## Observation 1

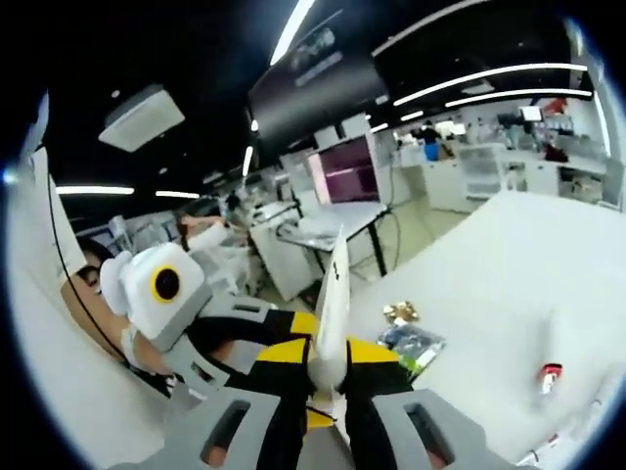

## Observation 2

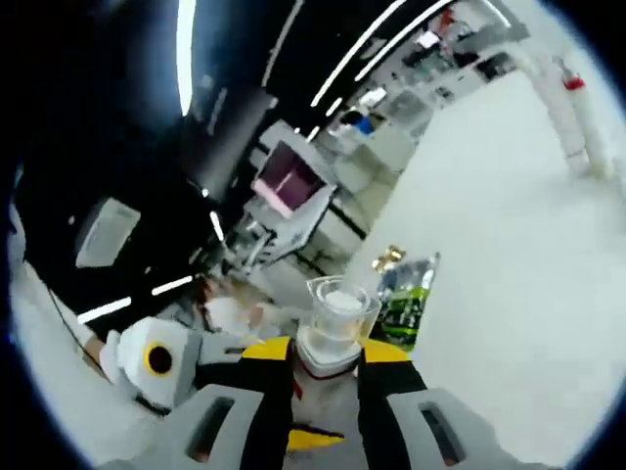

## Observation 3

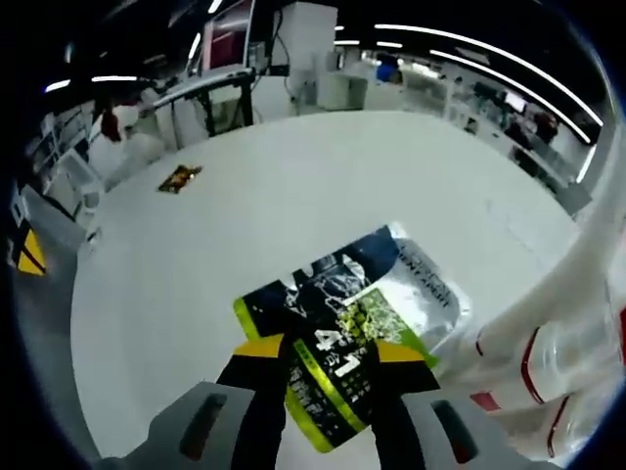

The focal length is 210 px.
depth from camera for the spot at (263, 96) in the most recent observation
147.0 cm
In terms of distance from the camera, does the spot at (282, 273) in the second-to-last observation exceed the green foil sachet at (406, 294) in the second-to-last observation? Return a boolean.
true
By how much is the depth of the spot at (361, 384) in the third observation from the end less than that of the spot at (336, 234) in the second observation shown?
203.8 cm
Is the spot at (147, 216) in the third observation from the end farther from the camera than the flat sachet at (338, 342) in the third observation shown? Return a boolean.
true
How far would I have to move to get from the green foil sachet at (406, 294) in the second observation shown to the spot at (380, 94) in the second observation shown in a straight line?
475.9 cm
